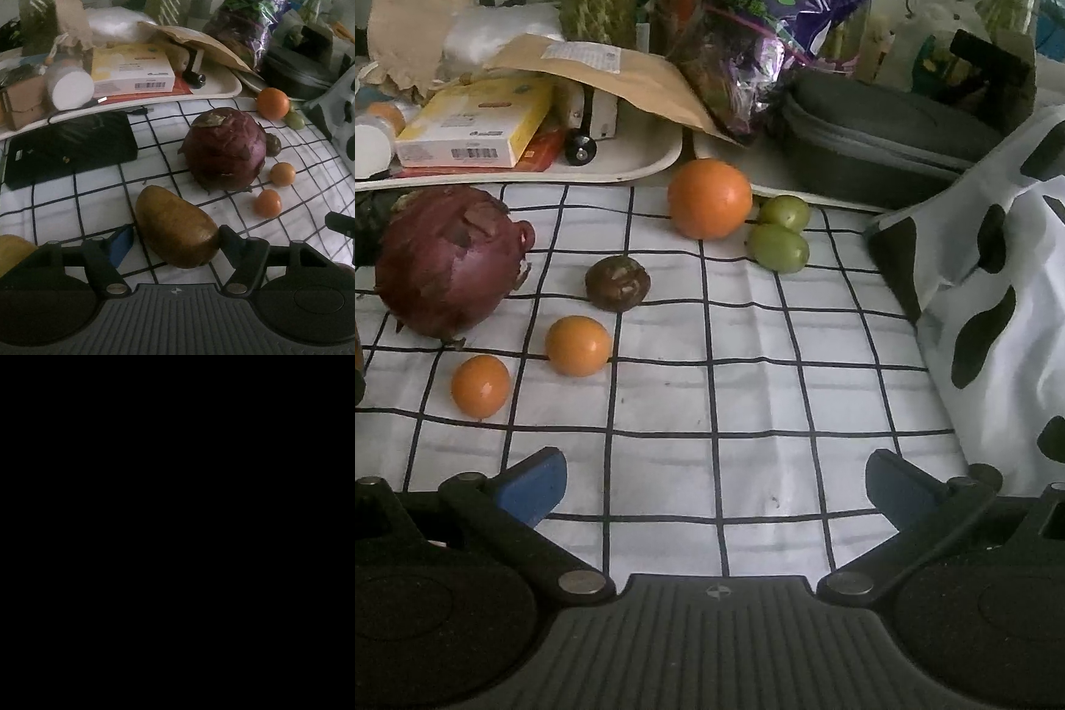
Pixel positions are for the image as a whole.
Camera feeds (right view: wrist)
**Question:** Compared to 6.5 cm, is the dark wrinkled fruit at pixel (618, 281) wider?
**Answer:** no

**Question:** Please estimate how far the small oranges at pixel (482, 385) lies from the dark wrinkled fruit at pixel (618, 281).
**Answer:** roughly 8.8 cm

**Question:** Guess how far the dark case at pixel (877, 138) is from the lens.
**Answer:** roughly 26.9 cm

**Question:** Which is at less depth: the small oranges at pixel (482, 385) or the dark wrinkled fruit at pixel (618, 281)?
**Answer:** the small oranges

